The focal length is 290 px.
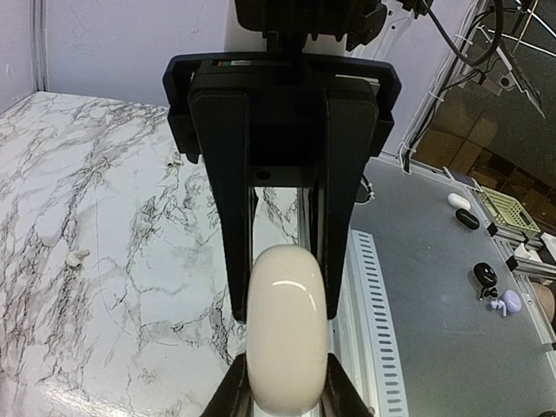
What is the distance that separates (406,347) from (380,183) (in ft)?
1.198

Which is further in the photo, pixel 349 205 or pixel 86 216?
pixel 86 216

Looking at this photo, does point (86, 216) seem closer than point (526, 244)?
Yes

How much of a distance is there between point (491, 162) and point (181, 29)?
3.157 meters

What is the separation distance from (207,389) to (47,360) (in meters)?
0.162

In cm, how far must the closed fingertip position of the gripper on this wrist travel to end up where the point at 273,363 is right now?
2.8

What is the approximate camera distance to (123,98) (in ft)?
2.063

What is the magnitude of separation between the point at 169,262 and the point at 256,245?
114 mm

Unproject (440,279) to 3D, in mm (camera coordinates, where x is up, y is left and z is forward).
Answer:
(-107, -261, 431)

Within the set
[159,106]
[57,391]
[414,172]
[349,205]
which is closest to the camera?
[349,205]

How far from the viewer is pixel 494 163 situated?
2.542m

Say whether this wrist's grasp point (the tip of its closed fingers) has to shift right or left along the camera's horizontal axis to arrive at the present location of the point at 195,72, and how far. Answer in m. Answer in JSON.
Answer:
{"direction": "left", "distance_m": 0.035}

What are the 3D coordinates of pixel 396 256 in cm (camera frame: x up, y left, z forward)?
(-6.7, -18.1, 44.2)

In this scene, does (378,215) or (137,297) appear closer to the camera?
(137,297)

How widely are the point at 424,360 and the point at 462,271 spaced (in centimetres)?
22.7

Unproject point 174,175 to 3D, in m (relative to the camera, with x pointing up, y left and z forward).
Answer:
(0.062, 0.172, 0.437)

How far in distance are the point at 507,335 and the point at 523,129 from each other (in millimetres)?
3006

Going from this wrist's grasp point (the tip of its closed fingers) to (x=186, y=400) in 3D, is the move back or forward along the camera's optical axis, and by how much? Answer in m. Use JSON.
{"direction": "forward", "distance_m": 0.126}

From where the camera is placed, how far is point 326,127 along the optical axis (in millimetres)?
97

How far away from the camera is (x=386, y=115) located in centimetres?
12.0

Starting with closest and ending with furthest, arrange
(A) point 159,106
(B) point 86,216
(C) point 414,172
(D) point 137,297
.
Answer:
(D) point 137,297, (B) point 86,216, (A) point 159,106, (C) point 414,172

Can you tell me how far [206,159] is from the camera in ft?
0.308

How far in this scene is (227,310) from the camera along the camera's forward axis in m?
0.300

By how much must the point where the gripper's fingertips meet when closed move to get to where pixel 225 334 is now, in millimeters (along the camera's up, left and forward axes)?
(-70, 60, 186)

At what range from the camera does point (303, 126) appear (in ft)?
0.372

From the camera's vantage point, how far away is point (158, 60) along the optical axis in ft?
1.880

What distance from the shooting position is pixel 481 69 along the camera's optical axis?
546mm
